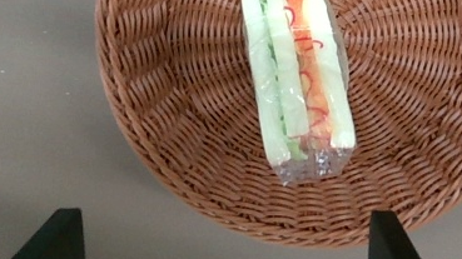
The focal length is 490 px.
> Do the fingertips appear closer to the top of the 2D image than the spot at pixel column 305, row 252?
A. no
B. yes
B.
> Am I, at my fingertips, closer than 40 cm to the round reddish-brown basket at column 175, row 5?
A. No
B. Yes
B.
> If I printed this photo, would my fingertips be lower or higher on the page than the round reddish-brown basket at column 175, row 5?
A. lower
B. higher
A.
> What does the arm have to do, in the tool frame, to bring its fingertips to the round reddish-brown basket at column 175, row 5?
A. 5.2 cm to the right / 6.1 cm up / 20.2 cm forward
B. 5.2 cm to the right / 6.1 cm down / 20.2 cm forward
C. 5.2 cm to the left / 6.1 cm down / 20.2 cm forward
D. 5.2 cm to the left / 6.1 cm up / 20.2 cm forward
D.
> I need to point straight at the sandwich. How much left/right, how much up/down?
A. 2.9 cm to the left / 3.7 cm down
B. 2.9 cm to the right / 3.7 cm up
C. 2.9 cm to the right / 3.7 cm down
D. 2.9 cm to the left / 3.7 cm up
B.
